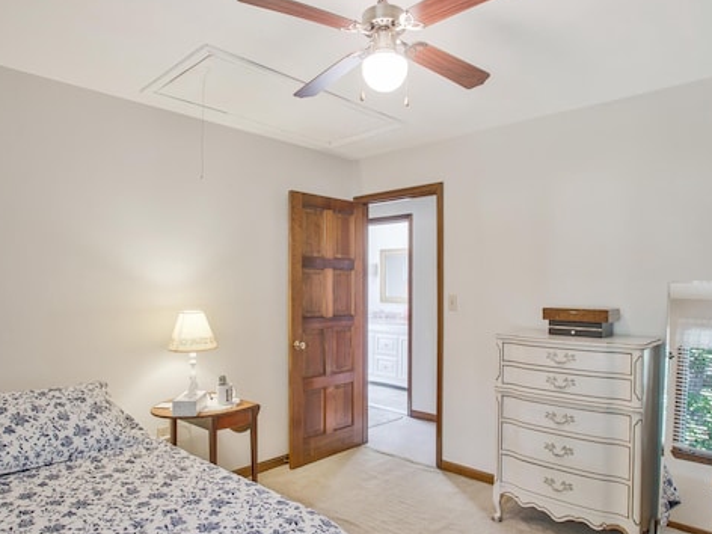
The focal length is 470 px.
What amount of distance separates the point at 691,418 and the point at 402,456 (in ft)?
7.17

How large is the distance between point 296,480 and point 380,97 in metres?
2.69

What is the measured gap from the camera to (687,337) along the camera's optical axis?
8.20 ft

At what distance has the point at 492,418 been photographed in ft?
11.0

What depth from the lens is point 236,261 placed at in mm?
3515

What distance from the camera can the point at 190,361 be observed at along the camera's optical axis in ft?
9.96

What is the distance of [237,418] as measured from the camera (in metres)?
2.92

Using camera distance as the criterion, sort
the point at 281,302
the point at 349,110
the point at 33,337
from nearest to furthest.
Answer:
the point at 33,337 → the point at 349,110 → the point at 281,302

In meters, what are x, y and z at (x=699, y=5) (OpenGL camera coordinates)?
(1.38, 1.05, -1.90)

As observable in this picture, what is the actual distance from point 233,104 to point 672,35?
2.38m

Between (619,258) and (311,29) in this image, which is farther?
(619,258)

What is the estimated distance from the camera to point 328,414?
12.9ft

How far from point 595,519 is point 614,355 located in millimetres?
885

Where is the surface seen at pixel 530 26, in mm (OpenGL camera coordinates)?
(759, 1044, -2071)

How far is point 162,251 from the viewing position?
3.11m

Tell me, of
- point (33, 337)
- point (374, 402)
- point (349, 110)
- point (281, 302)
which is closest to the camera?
point (33, 337)

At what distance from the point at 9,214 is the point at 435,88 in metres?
2.40

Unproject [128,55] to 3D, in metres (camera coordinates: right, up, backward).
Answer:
(-1.13, 1.05, -2.41)

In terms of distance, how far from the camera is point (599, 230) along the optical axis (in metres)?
2.93

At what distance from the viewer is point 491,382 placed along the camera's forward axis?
338 centimetres

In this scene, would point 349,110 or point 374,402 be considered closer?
point 349,110

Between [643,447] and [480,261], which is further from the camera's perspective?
[480,261]

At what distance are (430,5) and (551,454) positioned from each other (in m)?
2.37
